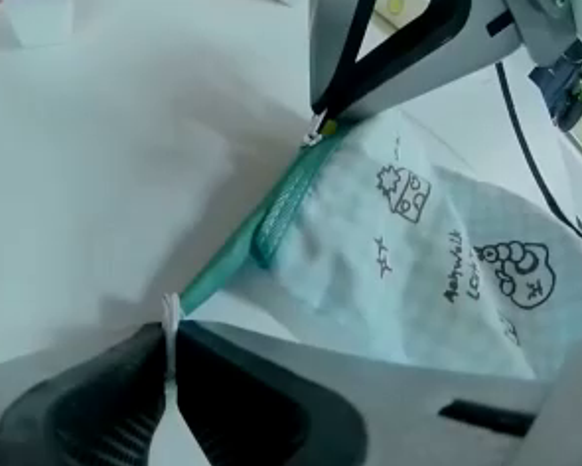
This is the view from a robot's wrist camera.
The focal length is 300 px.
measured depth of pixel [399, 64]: 0.132 meters
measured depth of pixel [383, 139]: 0.148 meters
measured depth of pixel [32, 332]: 0.082 meters
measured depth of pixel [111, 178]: 0.122 meters
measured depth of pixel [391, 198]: 0.140 meters
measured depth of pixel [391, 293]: 0.131 meters
